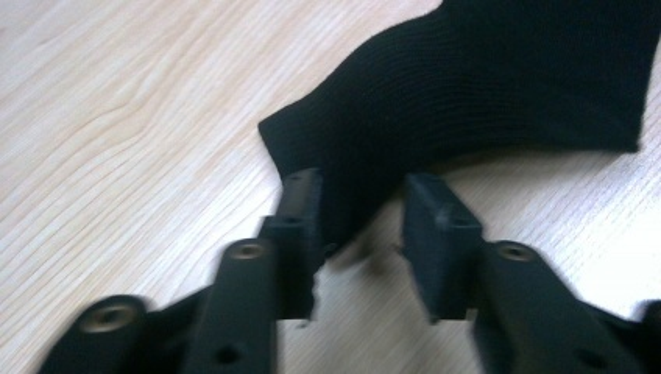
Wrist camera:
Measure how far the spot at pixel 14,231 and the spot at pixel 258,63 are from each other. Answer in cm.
About 16 centimeters.
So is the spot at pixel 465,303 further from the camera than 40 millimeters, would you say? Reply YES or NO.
YES.
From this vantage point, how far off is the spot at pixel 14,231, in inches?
Roughly 7 inches.
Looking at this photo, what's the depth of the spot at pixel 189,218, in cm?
About 16 centimeters from the camera.
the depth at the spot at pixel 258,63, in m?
Close to 0.18 meters.
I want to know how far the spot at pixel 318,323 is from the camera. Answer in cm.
13 centimeters or so.
